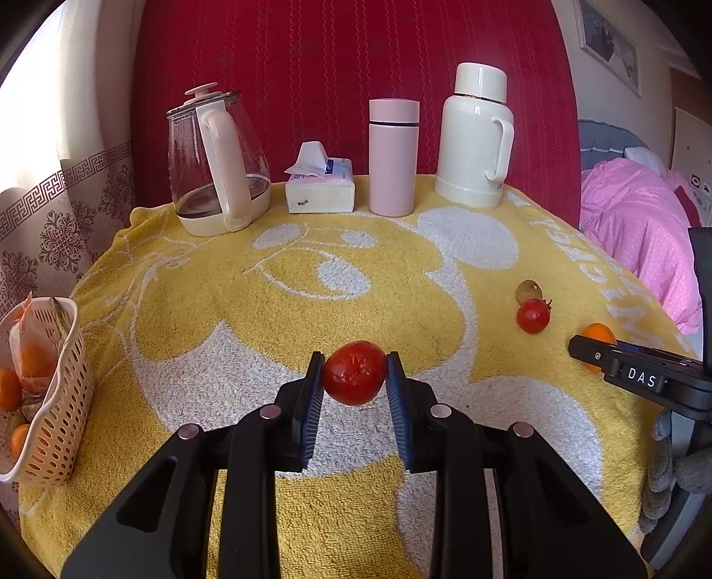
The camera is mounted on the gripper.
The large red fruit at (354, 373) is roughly 25 mm across.
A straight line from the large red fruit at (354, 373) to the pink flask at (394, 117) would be 298 mm long.
